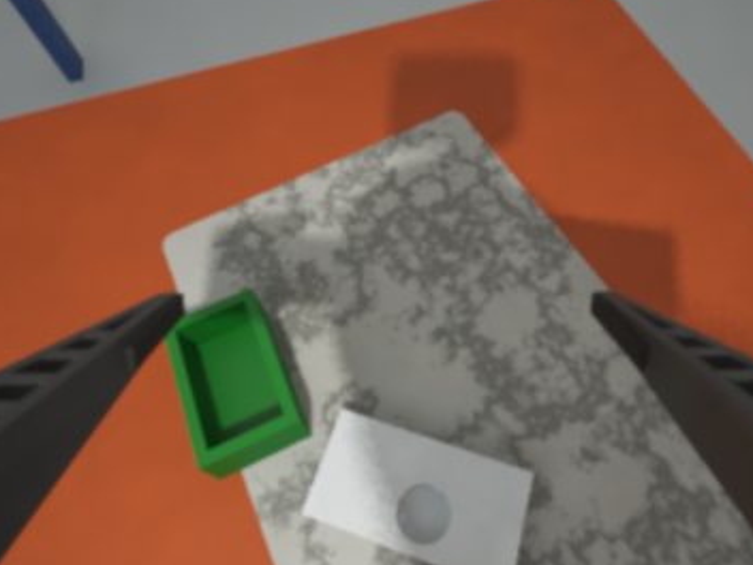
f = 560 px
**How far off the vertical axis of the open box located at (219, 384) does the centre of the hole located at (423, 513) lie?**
11.8 cm

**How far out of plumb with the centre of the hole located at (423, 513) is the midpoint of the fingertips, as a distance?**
3.5 cm

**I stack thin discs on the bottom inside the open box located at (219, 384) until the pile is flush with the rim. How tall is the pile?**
2.6 cm

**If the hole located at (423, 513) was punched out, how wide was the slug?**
2.6 cm

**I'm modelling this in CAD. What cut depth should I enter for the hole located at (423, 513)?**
0.8 cm

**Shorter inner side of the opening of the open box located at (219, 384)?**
3.9 cm

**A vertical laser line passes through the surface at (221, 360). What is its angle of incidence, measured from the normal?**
0 deg

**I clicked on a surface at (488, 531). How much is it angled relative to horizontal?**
0 deg

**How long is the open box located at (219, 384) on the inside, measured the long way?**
6.9 cm

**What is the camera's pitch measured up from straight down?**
28 deg

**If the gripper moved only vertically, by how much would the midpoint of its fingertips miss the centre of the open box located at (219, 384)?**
9.9 cm

